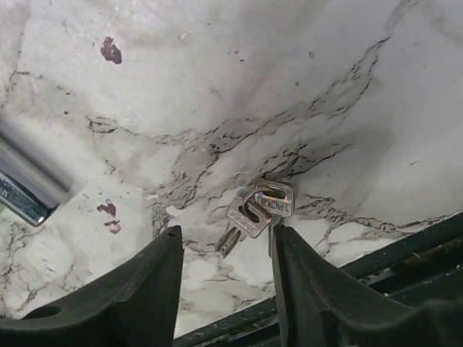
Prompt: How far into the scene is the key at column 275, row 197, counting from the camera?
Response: 16.9 centimetres

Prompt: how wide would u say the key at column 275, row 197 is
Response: 1.7 centimetres

